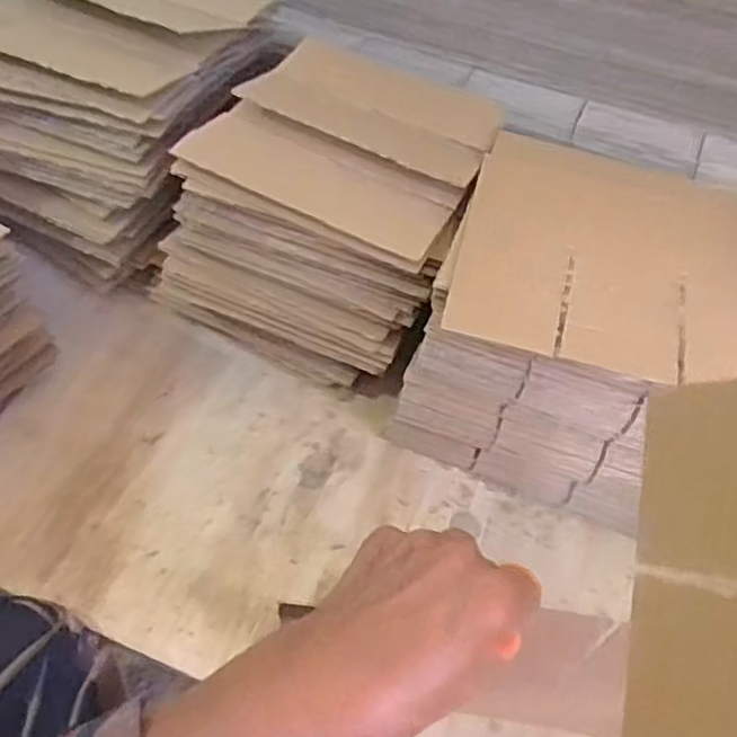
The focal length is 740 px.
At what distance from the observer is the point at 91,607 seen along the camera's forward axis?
518 mm

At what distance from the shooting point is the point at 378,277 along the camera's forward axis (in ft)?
1.773

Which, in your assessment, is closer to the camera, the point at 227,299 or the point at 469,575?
the point at 469,575

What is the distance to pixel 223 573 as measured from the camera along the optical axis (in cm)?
54.8

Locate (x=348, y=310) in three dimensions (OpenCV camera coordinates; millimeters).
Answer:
(-15, -44, 557)

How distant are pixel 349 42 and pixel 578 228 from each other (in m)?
0.323

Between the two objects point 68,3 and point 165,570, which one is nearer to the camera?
point 165,570

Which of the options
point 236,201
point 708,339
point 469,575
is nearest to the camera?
point 469,575

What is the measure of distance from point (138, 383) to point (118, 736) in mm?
386

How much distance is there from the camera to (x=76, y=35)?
0.585 meters

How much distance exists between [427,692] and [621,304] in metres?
0.312

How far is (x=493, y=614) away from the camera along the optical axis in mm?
281

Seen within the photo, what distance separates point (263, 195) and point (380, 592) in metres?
0.319

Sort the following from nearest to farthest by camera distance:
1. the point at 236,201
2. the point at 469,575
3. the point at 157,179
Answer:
1. the point at 469,575
2. the point at 236,201
3. the point at 157,179

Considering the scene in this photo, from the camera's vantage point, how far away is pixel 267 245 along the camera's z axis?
549 mm

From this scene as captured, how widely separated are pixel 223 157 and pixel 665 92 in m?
0.415

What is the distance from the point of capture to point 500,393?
532 mm

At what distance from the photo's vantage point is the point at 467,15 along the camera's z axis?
27.66 inches

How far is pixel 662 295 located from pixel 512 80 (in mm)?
310

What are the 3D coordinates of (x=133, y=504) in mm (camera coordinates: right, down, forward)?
(-180, 104, 567)

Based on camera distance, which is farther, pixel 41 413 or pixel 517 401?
pixel 41 413

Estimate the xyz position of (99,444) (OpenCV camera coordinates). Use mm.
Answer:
(-214, 60, 589)

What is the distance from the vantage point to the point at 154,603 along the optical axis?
0.528m
